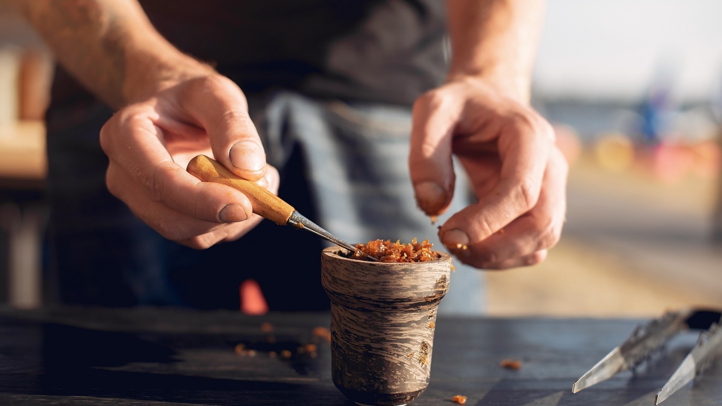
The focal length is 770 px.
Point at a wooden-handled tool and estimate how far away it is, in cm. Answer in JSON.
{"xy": [261, 200], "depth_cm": 41.9}
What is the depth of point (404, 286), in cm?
39.0
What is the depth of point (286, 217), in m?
0.417
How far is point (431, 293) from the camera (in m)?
0.397
